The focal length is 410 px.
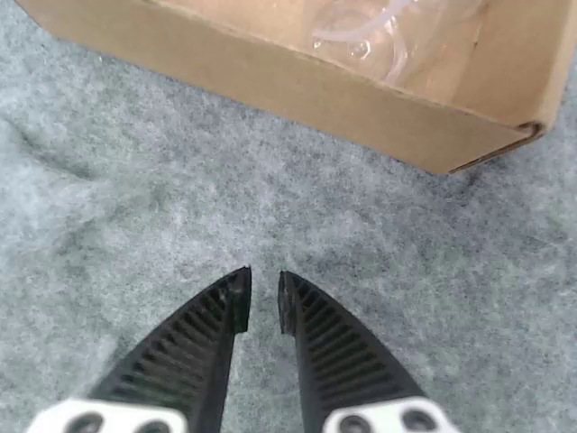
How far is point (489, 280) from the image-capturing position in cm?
14.6

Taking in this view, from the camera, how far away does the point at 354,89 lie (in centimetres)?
10.5

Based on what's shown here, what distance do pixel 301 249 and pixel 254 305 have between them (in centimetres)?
2.5

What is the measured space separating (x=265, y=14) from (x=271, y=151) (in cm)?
5.0

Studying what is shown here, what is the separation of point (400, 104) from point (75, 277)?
0.378 ft

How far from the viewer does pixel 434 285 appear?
144 millimetres

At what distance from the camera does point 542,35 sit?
10.6cm

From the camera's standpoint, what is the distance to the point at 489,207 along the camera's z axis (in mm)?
148

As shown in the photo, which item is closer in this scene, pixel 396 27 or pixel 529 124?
pixel 529 124

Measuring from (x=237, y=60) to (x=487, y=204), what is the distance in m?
0.100

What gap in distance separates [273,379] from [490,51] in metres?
0.129

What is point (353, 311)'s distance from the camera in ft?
0.462

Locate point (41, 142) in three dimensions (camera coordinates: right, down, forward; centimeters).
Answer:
(-8.6, -2.5, 13.8)

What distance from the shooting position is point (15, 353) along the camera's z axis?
13.1cm

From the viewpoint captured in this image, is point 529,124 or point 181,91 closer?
point 529,124

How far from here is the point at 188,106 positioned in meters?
0.143

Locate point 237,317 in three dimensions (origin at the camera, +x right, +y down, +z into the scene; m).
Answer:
(-0.016, 0.027, 0.111)

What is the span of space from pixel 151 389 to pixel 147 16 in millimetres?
89

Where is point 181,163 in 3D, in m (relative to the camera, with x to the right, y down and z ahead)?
(-0.040, -0.019, 0.141)

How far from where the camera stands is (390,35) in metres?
0.149
